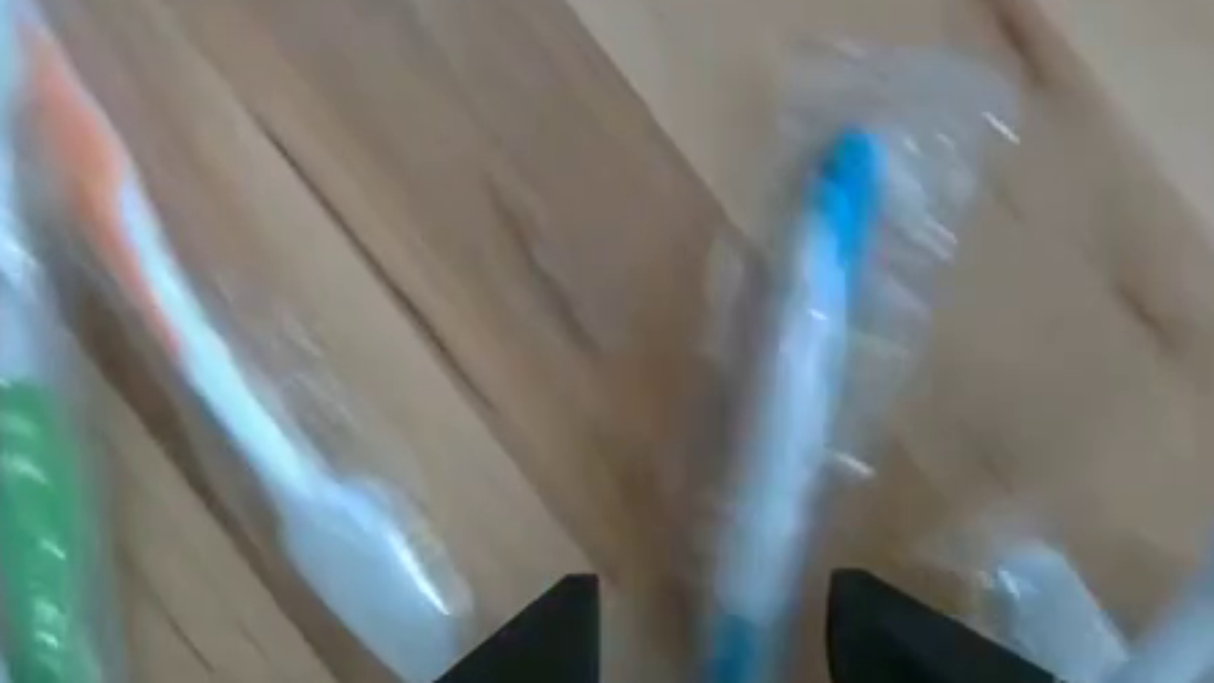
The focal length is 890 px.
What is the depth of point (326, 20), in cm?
11.9
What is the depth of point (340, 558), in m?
0.115
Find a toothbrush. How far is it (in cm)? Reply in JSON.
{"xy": [780, 465], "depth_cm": 11.5}
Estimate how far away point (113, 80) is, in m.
0.125
